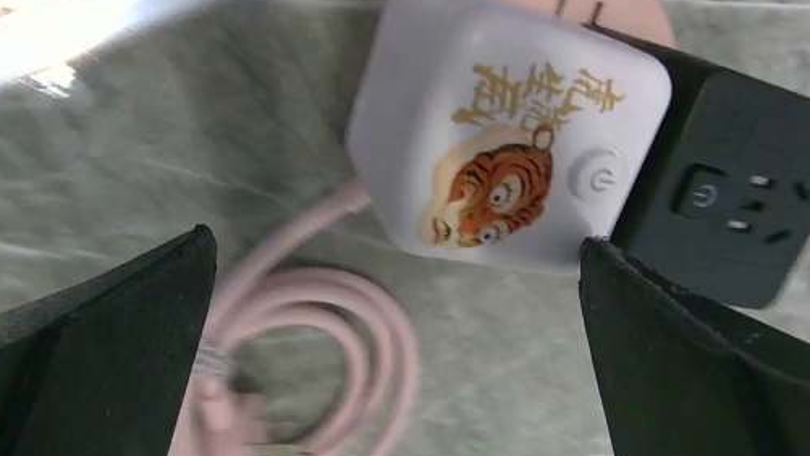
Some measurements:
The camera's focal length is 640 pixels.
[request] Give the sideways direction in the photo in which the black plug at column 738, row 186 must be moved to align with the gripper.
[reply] left
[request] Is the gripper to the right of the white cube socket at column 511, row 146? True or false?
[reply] False
